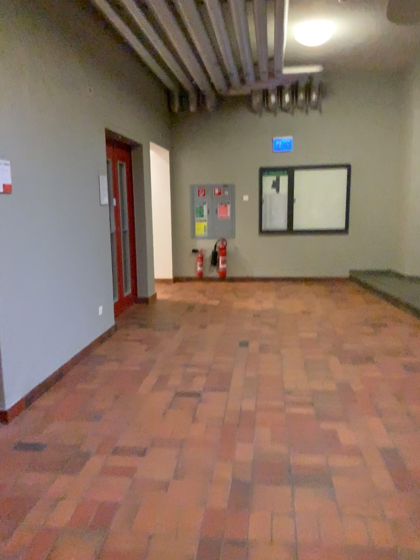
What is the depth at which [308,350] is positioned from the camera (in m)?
4.63

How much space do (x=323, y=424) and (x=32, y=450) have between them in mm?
1815

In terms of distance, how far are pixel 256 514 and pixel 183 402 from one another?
4.35 ft

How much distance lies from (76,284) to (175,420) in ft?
5.48

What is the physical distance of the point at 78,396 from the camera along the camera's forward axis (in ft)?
11.6

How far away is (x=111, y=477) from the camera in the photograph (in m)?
2.47

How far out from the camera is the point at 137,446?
2795 millimetres

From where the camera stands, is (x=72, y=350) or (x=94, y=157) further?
(x=94, y=157)

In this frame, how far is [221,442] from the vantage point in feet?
9.31

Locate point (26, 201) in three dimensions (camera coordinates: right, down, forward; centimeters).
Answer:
(-127, -50, 324)

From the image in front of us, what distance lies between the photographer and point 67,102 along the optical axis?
12.9 feet

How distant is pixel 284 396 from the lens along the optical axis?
3518mm

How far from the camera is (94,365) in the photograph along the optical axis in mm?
4184

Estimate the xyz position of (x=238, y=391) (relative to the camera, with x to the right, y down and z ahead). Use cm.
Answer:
(23, 91, 361)

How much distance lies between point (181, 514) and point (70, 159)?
9.68 ft

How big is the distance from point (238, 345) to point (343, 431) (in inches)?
76.2

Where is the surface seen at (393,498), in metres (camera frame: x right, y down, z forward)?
(0.90, 1.10, 2.28)

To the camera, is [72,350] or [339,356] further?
[339,356]

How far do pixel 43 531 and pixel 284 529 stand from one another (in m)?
1.06

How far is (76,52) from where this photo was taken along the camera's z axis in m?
4.10
